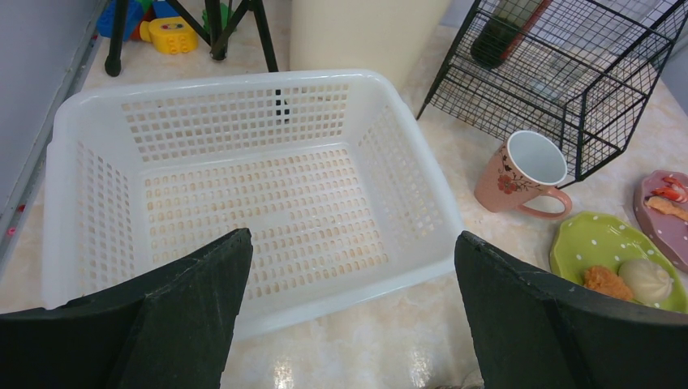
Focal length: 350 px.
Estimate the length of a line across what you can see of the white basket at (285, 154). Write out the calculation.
Real size: about 35.2 cm
Edges: (45, 223), (448, 189)
Size in the image = sqrt((448 - 45)^2 + (223 - 189)^2) = 404 px
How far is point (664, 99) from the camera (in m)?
0.75
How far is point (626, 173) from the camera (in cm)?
60.3
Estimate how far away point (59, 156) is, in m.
0.29
